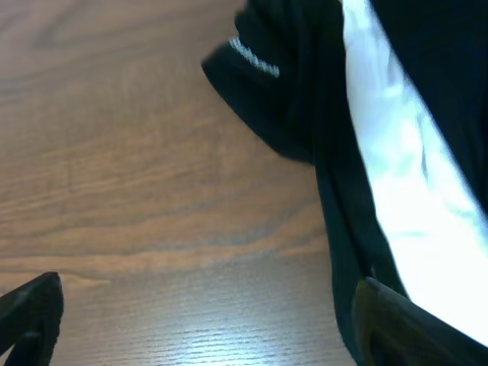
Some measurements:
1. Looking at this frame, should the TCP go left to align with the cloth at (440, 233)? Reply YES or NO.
NO.
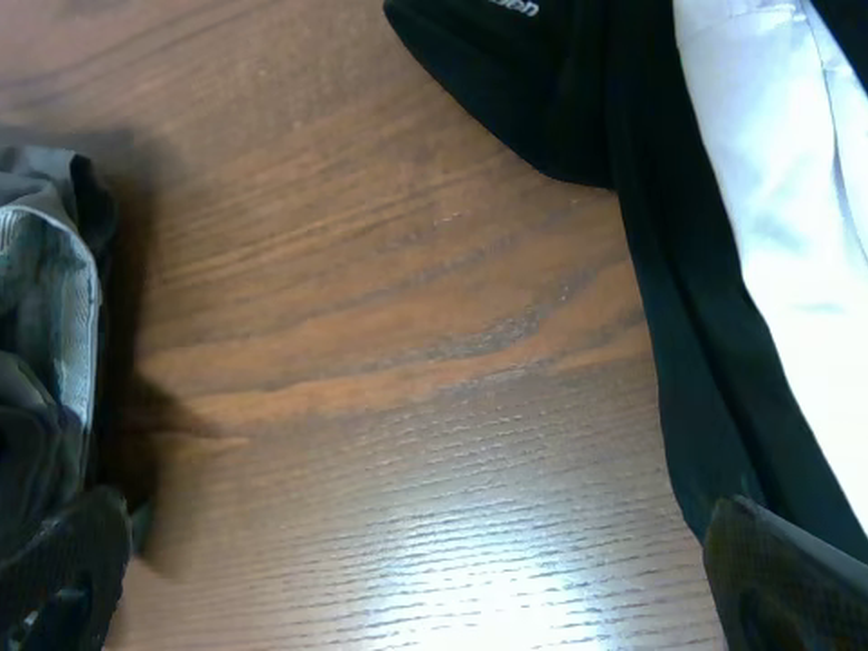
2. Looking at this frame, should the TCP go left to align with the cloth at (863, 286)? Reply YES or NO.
NO.
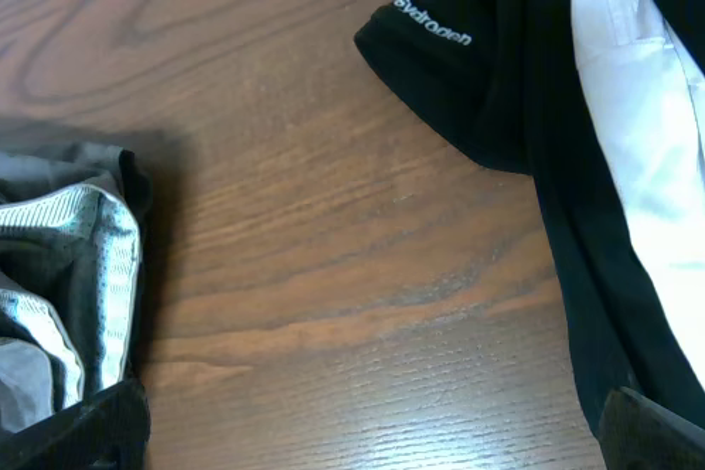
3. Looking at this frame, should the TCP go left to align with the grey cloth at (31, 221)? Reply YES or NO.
YES.
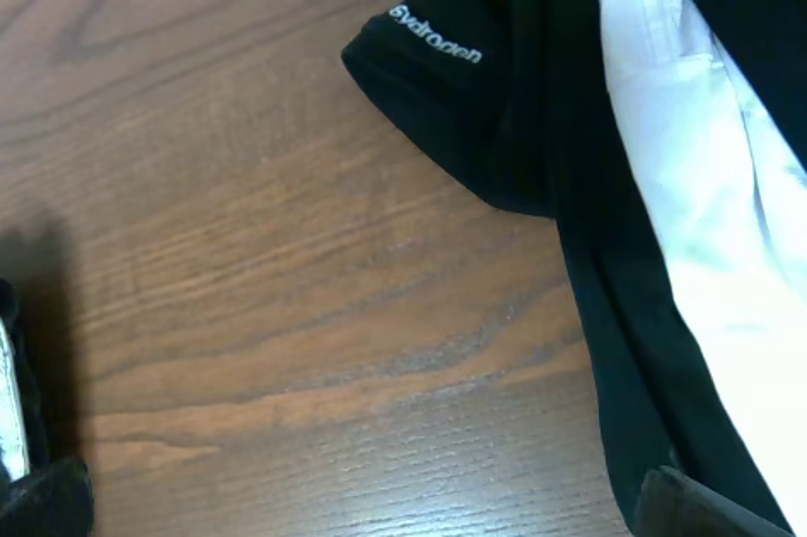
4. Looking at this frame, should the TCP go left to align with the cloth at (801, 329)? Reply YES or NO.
NO.
